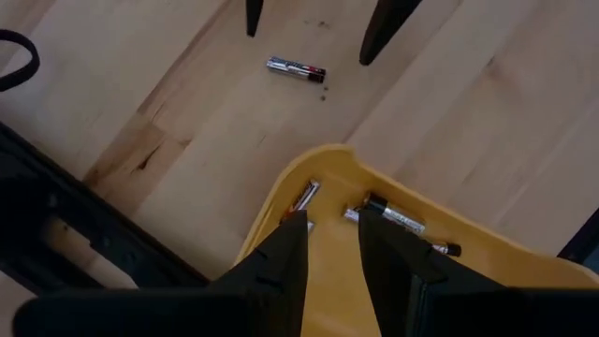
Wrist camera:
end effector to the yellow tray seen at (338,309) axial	9.3 centimeters
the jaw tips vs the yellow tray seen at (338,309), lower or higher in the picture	Higher
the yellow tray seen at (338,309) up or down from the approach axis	Down
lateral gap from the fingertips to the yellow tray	Right by 1.9 centimeters
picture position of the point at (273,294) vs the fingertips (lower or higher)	Lower
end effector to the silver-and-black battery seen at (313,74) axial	14.1 centimeters
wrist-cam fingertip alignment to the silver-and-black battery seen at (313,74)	Left by 0.2 centimeters, up by 4.6 centimeters
